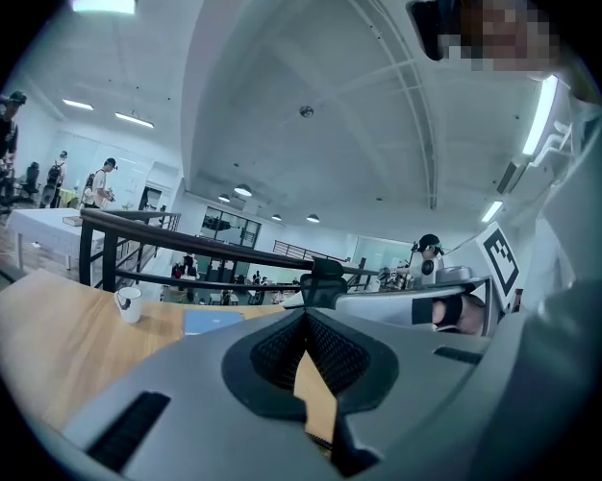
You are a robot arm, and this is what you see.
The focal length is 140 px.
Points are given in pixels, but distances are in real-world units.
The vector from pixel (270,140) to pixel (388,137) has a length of 2.6 m.
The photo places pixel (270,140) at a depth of 3.1 m.
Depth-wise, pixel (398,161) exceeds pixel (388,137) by 0.5 m.
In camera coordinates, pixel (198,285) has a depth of 0.7 m.
